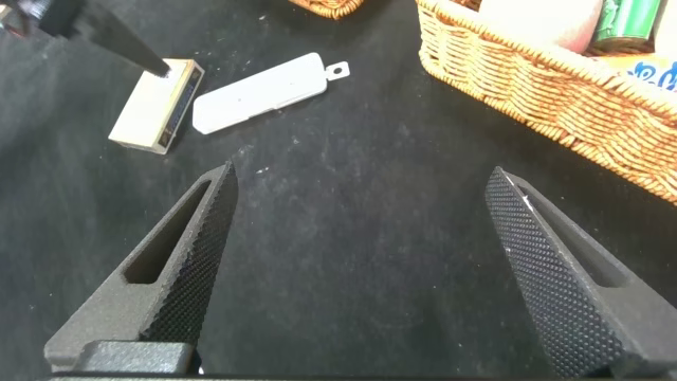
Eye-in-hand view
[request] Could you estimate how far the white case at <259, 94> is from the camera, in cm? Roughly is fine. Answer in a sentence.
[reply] From the viewpoint of this photo, the white case at <259, 94> is 30 centimeters away.
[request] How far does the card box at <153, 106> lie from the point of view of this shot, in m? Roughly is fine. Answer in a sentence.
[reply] The card box at <153, 106> appears at a camera distance of 0.33 meters.
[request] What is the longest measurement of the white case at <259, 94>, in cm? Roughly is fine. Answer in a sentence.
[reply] Measured end to end, the white case at <259, 94> is approximately 13 centimeters.
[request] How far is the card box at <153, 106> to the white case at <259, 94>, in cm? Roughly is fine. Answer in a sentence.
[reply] The actual distance between the card box at <153, 106> and the white case at <259, 94> is close to 11 centimeters.
